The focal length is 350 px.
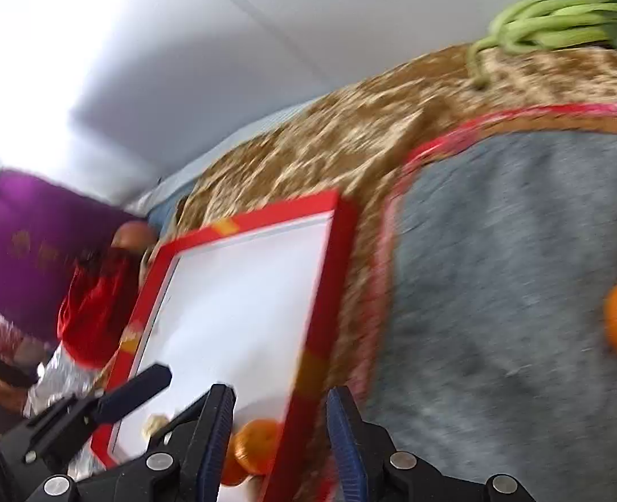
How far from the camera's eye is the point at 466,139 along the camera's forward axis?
19.6cm

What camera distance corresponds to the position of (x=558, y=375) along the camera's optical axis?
123mm

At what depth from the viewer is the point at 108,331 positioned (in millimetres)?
365

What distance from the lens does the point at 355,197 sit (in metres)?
0.254

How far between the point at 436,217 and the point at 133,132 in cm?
52.3

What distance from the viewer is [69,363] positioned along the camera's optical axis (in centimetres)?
44.8

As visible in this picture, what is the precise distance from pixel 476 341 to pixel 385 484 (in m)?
0.112

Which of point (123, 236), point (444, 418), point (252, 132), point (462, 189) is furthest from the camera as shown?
point (123, 236)

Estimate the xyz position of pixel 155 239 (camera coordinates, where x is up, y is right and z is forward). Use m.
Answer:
(0.024, -0.240, 0.519)

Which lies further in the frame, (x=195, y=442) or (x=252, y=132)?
(x=252, y=132)

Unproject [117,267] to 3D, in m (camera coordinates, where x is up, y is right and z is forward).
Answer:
(-0.016, -0.244, 0.404)

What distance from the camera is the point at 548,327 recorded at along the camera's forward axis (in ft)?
0.442

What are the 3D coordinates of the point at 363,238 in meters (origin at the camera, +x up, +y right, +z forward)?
(0.009, 0.037, 0.233)

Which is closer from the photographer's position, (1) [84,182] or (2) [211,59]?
(2) [211,59]

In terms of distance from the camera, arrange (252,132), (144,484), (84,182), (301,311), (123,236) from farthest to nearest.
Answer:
1. (84,182)
2. (123,236)
3. (252,132)
4. (301,311)
5. (144,484)

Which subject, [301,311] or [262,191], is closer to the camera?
[301,311]

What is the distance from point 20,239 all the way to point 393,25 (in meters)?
0.559

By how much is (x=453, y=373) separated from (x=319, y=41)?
320 millimetres

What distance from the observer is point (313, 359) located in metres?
0.193

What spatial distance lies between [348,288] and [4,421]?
519 mm

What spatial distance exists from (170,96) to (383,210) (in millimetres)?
364

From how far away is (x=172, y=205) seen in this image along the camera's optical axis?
51.5cm

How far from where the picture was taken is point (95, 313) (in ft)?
1.198
